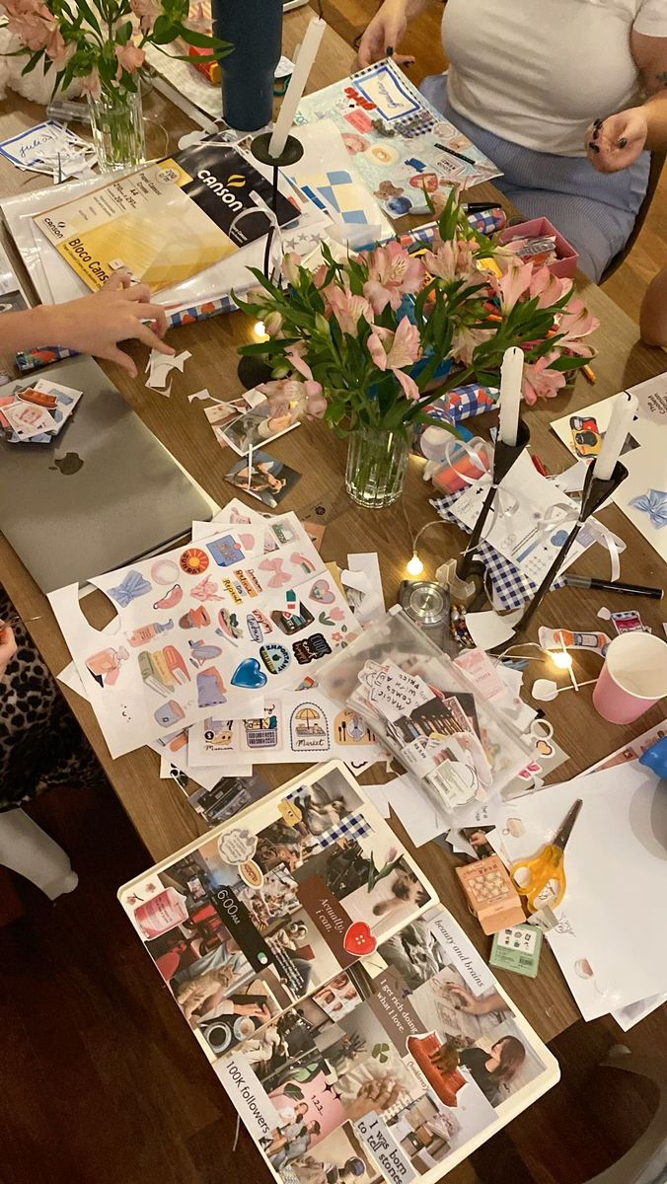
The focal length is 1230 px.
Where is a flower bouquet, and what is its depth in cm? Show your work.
Position in the image: (411, 336)
Edge pixels: (265, 386), (574, 297)
Apparent span = √((574 - 265)² + (386 - 297)²) = 322 px
True span ≈ 35.7 cm
Distance from the camera = focal length × true span / apparent span = 1230 × 35.7 / 322 = 136.4 cm
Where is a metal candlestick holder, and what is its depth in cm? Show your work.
Position in the image: (260, 153)
Edge pixels: (249, 390), (270, 131)
Apparent span = √((270 - 249)² + (390 - 131)²) = 260 px
True span ≈ 34.6 cm
Distance from the camera = focal length × true span / apparent span = 1230 × 34.6 / 260 = 163.7 cm
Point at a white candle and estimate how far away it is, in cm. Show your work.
Position in the image: (296, 85)
Edge pixels: (272, 156), (320, 17)
Apparent span = √((320 - 272)² + (156 - 17)²) = 147 px
True span ≈ 17.5 cm
Distance from the camera = focal length × true span / apparent span = 1230 × 17.5 / 147 = 146.4 cm
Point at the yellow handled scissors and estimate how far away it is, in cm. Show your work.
Position in the image: (547, 866)
Edge pixels: (529, 910), (580, 798)
Apparent span = √((580 - 529)² + (910 - 798)²) = 123 px
True span ≈ 13.6 cm
Distance from the camera = focal length × true span / apparent span = 1230 × 13.6 / 123 = 136.0 cm
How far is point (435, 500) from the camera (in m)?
1.58
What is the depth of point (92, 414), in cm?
159.6
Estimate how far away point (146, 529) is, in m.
1.52
